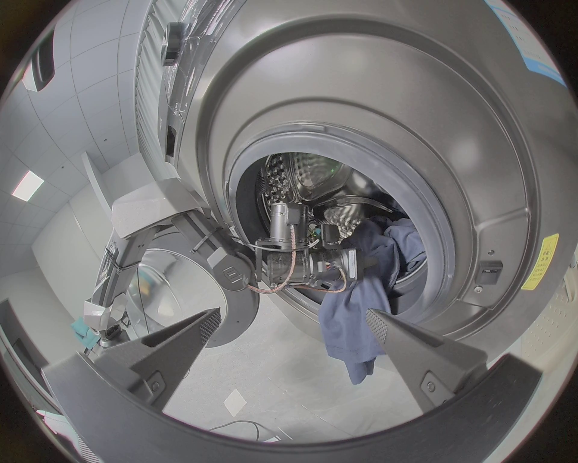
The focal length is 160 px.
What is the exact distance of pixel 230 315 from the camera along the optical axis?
0.371 m

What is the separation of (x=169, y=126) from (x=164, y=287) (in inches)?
14.00

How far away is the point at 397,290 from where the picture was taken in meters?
0.220

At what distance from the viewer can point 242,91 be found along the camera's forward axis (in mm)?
103

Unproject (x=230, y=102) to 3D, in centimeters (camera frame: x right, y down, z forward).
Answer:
(-5.6, -12.3, 11.8)

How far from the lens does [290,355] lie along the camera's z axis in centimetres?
52.9

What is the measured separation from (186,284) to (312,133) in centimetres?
39.2

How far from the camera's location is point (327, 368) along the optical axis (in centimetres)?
42.3

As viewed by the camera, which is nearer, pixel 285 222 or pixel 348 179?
pixel 285 222

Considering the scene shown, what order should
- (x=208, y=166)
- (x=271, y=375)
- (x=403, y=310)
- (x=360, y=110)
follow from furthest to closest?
(x=271, y=375), (x=208, y=166), (x=403, y=310), (x=360, y=110)

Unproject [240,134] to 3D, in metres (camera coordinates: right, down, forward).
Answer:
(-0.051, -0.100, 0.143)

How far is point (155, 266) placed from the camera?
0.975 feet

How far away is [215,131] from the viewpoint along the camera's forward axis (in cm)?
15.8

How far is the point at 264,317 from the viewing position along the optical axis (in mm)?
782

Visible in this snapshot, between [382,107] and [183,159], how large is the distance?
0.317 meters

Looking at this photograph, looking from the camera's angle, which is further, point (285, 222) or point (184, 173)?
point (184, 173)

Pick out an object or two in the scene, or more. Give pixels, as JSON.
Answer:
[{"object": "small pale square", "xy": [235, 401]}, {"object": "thin cable", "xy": [241, 421]}]

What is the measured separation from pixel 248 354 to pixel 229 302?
0.472 metres
